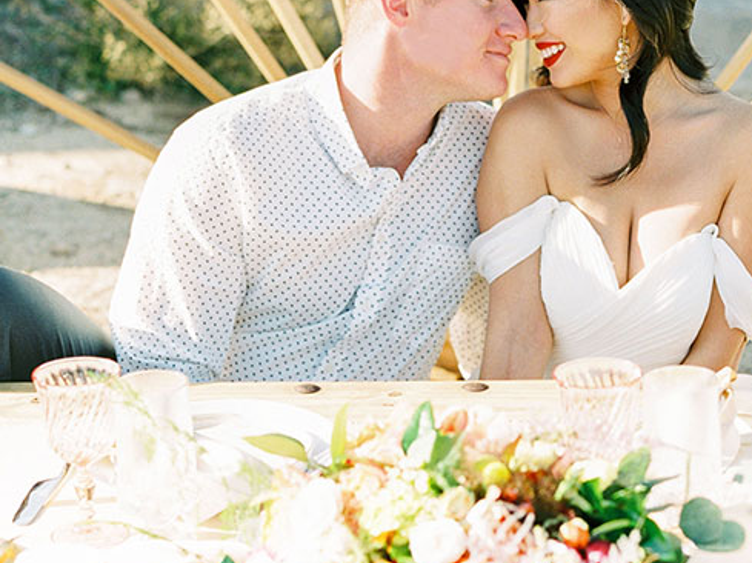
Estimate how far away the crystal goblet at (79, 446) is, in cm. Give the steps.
Opposite edges: (75, 358), (85, 545)
Physical size ≈ 16.8 cm
Apparent size = √((85 − 75)² + (545 − 358)²) = 187 px
Focal length ≈ 1450 px
Distance = focal length × physical size / apparent size = 1450 × 16.8 / 187 = 130.3 cm
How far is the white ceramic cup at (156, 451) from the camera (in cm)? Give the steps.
Opposite edges: (155, 369), (157, 531)
Physical size ≈ 13.9 cm
Apparent size = √((157 − 155)² + (531 − 369)²) = 162 px
Distance = focal length × physical size / apparent size = 1450 × 13.9 / 162 = 124.4 cm
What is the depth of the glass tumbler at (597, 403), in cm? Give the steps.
Opposite edges: (607, 359), (607, 460)
Physical size ≈ 8.4 cm
Apparent size = 460 − 359 = 101 px
Distance = focal length × physical size / apparent size = 1450 × 8.4 / 101 = 120.6 cm
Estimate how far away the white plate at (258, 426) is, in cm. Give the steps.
Opposite edges: (193, 410), (331, 439)
Physical size ≈ 14.1 cm
Apparent size = √((331 − 193)² + (439 − 410)²) = 141 px
Distance = focal length × physical size / apparent size = 1450 × 14.1 / 141 = 145.0 cm
